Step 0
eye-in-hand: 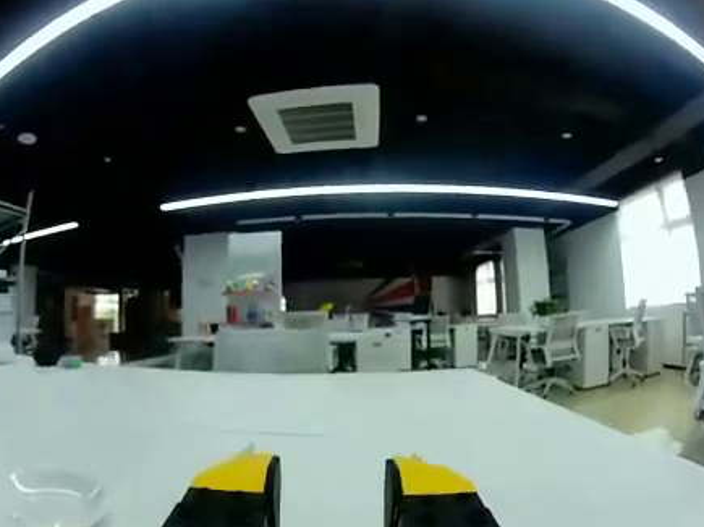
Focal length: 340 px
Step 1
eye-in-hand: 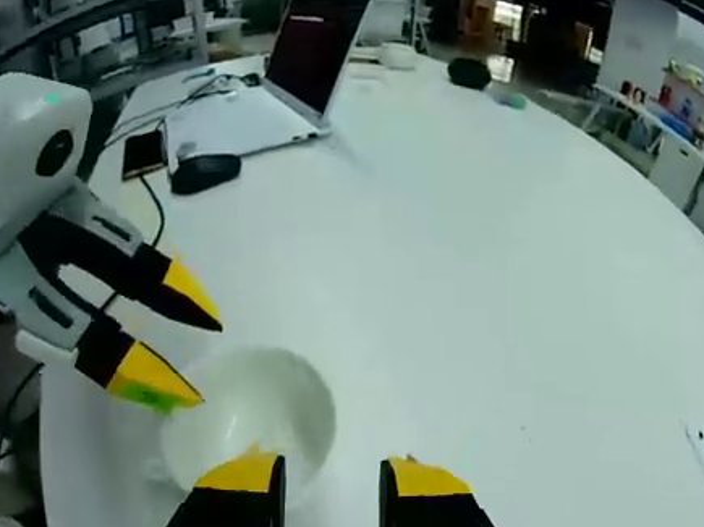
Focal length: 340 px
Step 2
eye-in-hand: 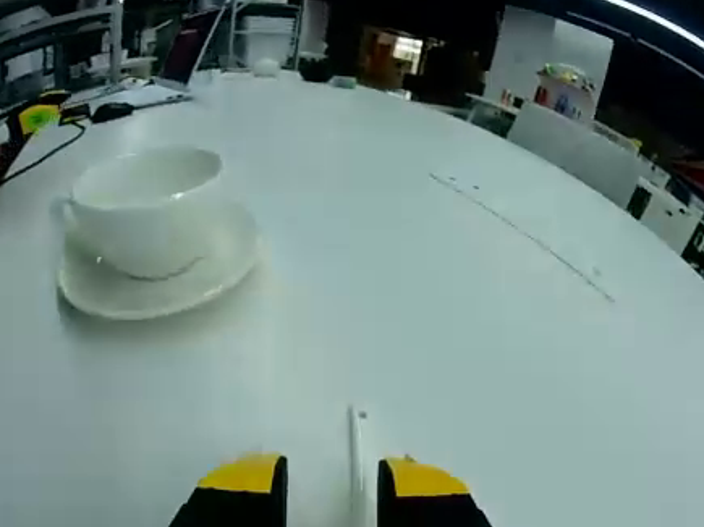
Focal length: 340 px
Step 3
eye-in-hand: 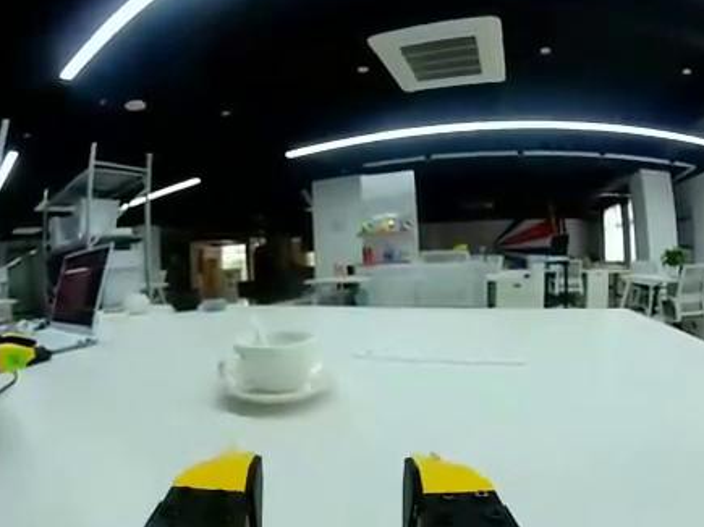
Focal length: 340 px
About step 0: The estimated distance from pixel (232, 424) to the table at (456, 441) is 0.4 m.
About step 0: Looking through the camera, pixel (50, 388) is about 0.6 m away.
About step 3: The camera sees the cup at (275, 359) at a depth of 0.3 m.
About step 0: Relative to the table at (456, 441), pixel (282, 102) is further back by 1.8 m.
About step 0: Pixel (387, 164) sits 3.6 m from the camera.
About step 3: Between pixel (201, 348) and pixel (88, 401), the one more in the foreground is pixel (88, 401).
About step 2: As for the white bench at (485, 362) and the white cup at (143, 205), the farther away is the white bench.
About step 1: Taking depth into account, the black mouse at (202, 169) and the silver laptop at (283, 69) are 0.4 m apart.
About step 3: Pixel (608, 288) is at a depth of 4.3 m.
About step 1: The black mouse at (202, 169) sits 0.4 m from the camera.
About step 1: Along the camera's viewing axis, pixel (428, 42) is 4.2 m out.
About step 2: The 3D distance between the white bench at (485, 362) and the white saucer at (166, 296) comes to 0.2 m.
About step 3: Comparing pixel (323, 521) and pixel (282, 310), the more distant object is pixel (282, 310).
